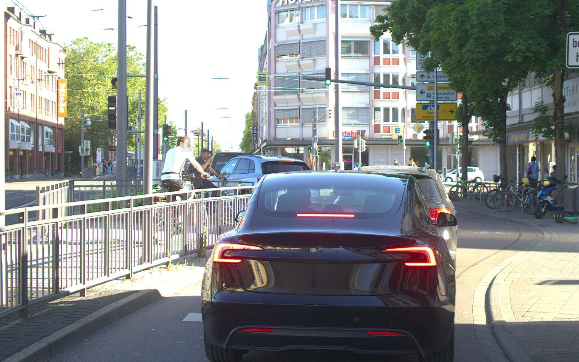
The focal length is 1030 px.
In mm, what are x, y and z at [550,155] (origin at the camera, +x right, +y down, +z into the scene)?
(11997, -1010, 47221)

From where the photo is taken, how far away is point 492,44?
27916mm

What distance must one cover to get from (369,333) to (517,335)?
2916 millimetres

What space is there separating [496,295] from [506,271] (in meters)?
2.68

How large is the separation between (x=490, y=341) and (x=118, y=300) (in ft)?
12.2

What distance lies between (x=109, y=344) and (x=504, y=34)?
20870 millimetres

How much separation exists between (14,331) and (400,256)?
3.43 meters

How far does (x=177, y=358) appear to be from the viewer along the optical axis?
8.03m

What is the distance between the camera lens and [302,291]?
689cm

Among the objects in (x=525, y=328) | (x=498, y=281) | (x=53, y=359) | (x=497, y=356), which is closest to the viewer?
(x=53, y=359)

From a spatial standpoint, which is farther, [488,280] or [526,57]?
[526,57]

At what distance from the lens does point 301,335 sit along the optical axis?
687cm

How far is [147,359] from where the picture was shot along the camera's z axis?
8.05 metres

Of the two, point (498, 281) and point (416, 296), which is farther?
point (498, 281)

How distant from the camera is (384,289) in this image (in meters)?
6.74

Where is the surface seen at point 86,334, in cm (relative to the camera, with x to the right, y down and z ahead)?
(-166, 129, 856)

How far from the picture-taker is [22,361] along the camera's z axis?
719 centimetres

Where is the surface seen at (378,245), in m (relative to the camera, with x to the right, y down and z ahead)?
(0.60, 0.45, 6.89)

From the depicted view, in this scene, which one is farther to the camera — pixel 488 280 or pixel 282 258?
pixel 488 280

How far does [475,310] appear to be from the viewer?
10699 mm

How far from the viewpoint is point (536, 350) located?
8.40 meters

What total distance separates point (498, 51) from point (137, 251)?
60.0 feet

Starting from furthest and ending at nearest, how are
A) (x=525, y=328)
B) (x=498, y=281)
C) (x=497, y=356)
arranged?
(x=498, y=281) > (x=525, y=328) > (x=497, y=356)
